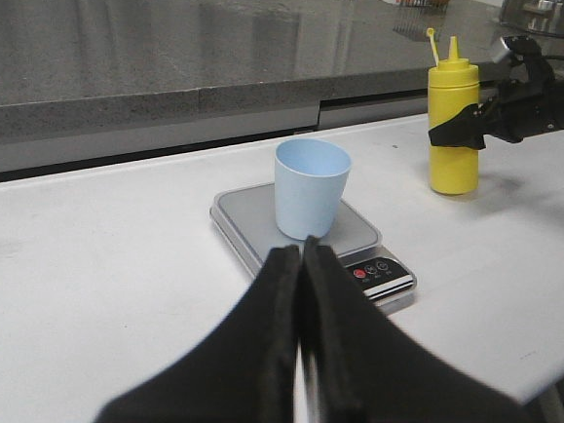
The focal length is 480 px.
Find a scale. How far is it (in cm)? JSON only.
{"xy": [242, 212], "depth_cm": 50.1}
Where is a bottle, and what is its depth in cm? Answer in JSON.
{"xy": [453, 77], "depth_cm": 58.8}
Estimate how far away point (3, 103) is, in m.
0.53
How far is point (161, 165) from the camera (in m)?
0.64
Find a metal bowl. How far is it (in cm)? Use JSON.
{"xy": [529, 11], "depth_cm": 129.3}
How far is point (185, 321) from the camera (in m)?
0.41
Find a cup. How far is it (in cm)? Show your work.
Pixel: (313, 167)
Edges: (275, 189), (343, 189)
Span in pixels = 343 − 275 = 68 px
Actual span ≈ 6.4 cm
Depth = focal length × actual span / span in pixels = 480 × 6.4 / 68 = 45.2 cm
